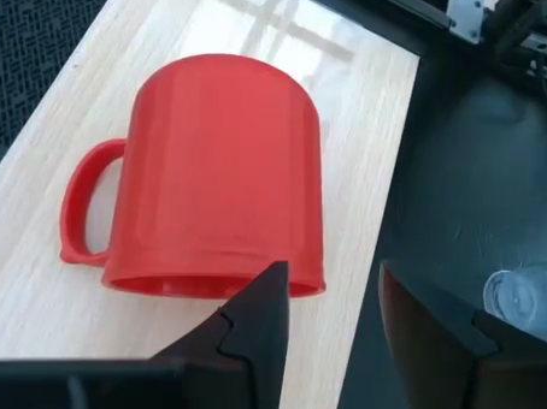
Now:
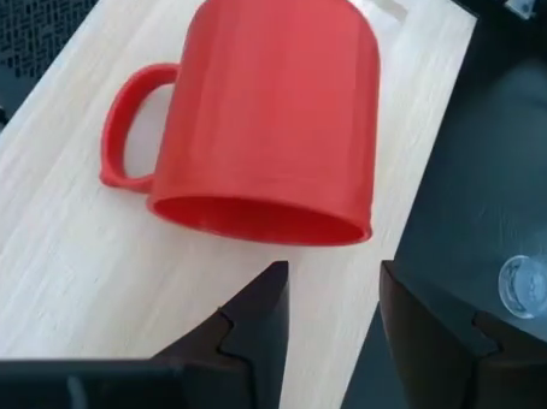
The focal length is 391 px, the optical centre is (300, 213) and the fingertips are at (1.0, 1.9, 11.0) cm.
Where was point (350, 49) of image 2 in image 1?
[283, 117]
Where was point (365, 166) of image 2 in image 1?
[309, 229]
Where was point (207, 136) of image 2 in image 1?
[148, 216]
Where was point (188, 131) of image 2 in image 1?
[131, 212]
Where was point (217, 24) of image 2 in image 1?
[154, 108]
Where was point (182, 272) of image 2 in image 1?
[153, 335]
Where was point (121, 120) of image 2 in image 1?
[79, 197]
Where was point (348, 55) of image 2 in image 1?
[282, 123]
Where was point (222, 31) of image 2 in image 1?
[158, 115]
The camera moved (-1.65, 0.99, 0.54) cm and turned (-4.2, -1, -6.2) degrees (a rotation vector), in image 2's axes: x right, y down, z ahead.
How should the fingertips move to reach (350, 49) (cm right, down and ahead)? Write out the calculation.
Match in image 1: (283, 117)
Lens distortion: small
With the camera's turn undone = (283, 117) rotated by (4.2, 1, 6.2) degrees = (302, 85)
Shift in x = 302 - 350 = -48 px
Pixels from centre = 302 - 300 = 2 px
Depth = (focal length * move right - pixels from centre * move ahead) / shift = (391 * (-1.65) - 2 * 0.54) / (-48) = (-645.15 - 1.08) / (-48) = -646.23 / (-48) = 13.5 cm
Right of the camera = (x - centre x) * depth / focal length = (350 - 300) * 13.5 / 391 = 1.7 cm
Down from the camera = (y - centre y) * depth / focal length = (49 - 213) * 13.5 / 391 = -5.7 cm
From the fingertips = (right, down, depth) - fingertips = (1.7, -5.7, 13.5) - (1.0, 1.9, 11.0) = (0.7, -7.6, 2.5) cm
Between the fingers? no
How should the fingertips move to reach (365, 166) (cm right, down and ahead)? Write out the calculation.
Match in image 1: (309, 229)
Lens distortion: small
With the camera's turn undone = (309, 229) rotated by (4.2, 1, 6.2) degrees = (316, 202)
Shift in x = 316 - 365 = -49 px
Pixels from centre = 316 - 300 = 16 px
Depth = (focal length * move right - pixels from centre * move ahead) / shift = (391 * (-1.65) - 16 * 0.54) / (-49) = (-645.15 - 8.64) / (-49) = -653.79 / (-49) = 13.3 cm
Right of the camera = (x - centre x) * depth / focal length = (365 - 300) * 13.3 / 391 = 2.2 cm
Down from the camera = (y - centre y) * depth / focal length = (166 - 213) * 13.3 / 391 = -1.6 cm
From the fingertips = (right, down, depth) - fingertips = (2.2, -1.6, 13.3) - (1.0, 1.9, 11.0) = (1.2, -3.5, 2.3) cm
Between the fingers? no
